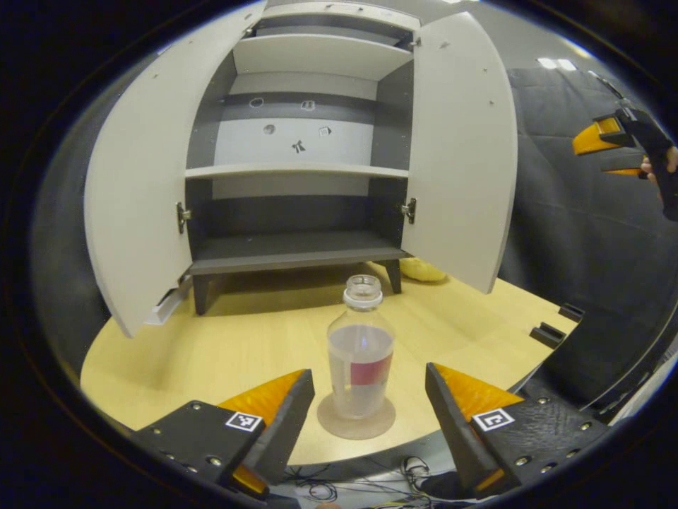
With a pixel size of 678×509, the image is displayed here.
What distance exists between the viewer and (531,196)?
0.693 meters

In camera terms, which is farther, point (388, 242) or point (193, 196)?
point (388, 242)

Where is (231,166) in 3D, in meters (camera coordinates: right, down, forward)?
(-0.202, -0.182, 0.355)

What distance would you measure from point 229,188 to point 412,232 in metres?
0.529

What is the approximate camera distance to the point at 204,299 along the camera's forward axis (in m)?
0.420

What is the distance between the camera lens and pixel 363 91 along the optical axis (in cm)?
59.7

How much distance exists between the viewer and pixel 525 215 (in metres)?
0.744

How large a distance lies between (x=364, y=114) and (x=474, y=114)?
0.501 metres

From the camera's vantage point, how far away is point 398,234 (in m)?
0.526

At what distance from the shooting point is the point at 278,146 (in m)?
0.608

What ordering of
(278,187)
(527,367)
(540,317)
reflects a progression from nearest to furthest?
(527,367) < (540,317) < (278,187)

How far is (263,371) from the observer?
293 millimetres

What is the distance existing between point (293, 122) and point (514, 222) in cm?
102.7

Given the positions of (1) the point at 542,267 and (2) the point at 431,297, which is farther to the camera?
(1) the point at 542,267

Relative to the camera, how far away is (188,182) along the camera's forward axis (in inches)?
13.91

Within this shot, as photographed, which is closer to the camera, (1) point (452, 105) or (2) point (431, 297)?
(1) point (452, 105)

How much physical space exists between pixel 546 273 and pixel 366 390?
3.281ft

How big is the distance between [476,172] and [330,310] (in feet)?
1.348

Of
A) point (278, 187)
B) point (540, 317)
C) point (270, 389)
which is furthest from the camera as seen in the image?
point (278, 187)

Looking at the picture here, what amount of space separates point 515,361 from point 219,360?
1.720ft

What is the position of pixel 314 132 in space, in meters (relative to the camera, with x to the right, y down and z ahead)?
(-0.087, -0.437, 0.620)

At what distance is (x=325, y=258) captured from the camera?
448 mm

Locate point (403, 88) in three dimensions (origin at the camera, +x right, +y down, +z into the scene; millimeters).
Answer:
(166, -543, 461)
